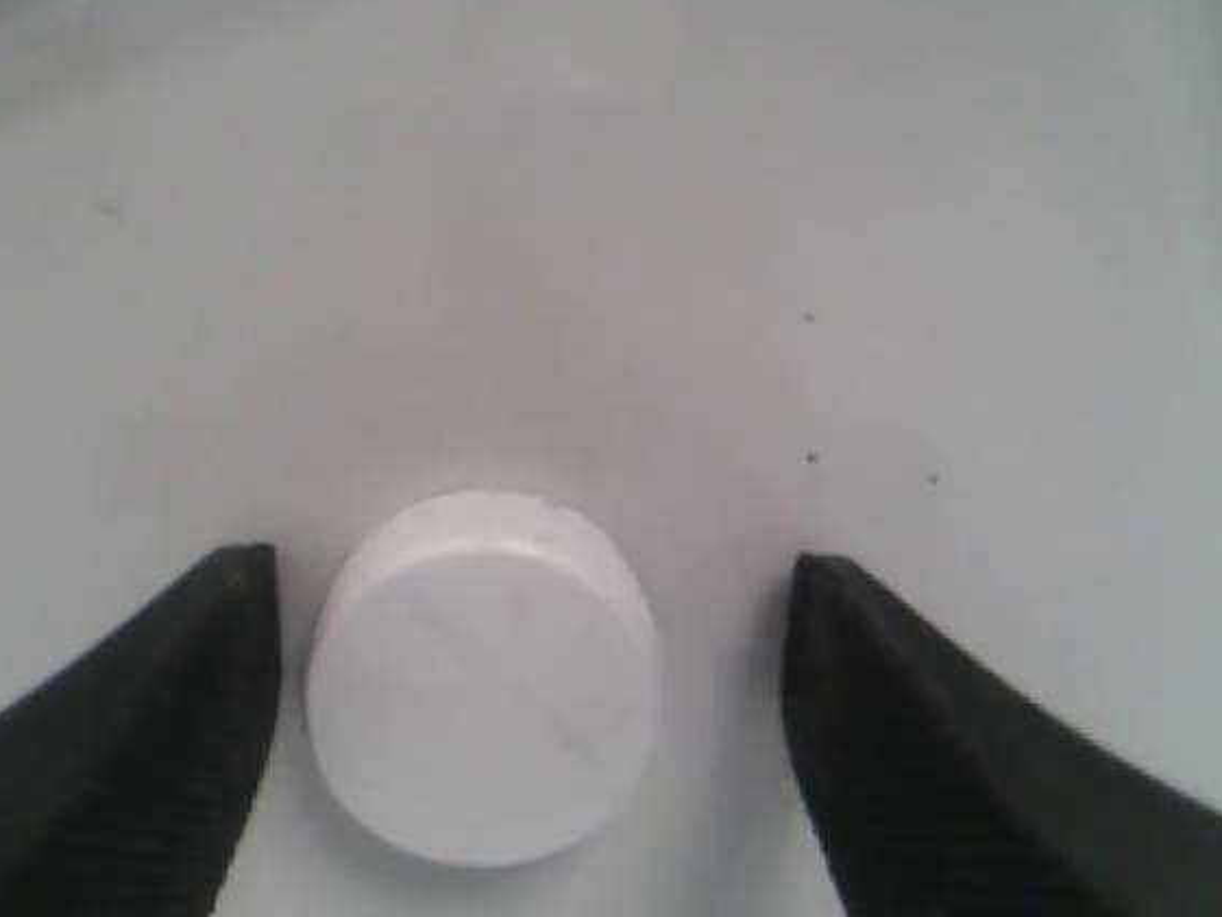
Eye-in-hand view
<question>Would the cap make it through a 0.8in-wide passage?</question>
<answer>no</answer>
